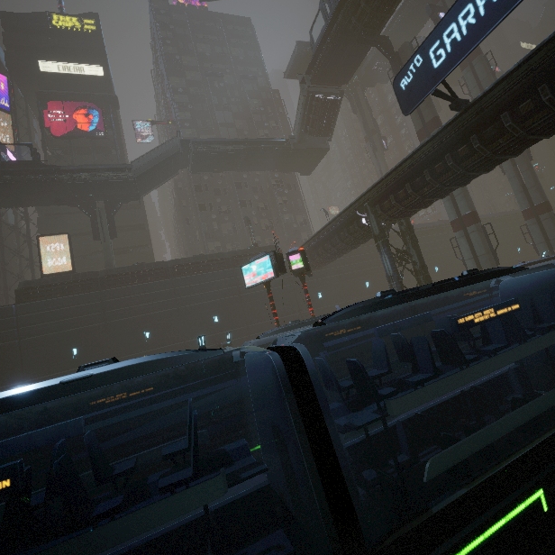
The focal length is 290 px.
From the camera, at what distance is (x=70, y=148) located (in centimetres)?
3573

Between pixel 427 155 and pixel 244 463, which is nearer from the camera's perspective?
pixel 244 463

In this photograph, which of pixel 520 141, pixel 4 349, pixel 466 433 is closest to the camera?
pixel 466 433

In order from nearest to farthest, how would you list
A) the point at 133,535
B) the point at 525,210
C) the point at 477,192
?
the point at 133,535, the point at 525,210, the point at 477,192

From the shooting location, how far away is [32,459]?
7939 mm

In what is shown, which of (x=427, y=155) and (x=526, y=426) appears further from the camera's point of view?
(x=427, y=155)

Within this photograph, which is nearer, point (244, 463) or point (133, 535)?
point (133, 535)

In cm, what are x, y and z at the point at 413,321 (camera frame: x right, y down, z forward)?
(364, 116, 774)

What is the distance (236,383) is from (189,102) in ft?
151

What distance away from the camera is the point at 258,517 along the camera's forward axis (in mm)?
5578

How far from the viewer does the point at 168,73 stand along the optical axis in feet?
143

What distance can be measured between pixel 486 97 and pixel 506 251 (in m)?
42.5

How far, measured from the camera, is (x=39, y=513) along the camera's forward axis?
7538 mm

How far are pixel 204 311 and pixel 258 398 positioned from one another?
76.2 feet

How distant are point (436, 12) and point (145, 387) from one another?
43.0 metres

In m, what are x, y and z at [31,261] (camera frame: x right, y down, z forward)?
(-28.68, -1.84, 33.24)

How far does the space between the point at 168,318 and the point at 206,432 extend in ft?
74.4

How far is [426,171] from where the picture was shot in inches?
608

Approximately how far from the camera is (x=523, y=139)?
12.4 metres

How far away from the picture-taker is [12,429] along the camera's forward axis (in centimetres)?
2093

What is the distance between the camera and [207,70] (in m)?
48.1

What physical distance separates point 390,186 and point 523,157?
21324mm

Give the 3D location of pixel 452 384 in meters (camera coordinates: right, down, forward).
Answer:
(2.99, 1.82, 4.96)
